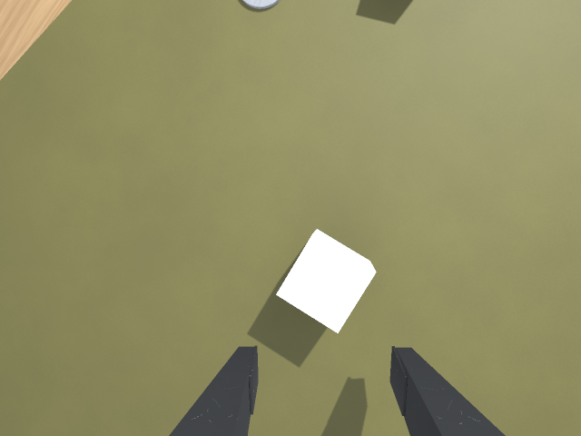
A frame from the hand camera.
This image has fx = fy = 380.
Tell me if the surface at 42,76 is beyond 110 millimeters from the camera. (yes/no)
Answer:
Yes
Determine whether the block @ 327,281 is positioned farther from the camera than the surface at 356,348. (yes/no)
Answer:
No
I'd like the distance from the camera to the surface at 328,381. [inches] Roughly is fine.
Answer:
Estimated at 7 inches.
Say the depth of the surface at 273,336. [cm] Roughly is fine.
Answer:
Somewhere near 19 centimeters.
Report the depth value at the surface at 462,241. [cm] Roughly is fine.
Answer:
17 centimeters or so.
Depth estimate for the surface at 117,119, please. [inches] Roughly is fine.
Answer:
About 8 inches.
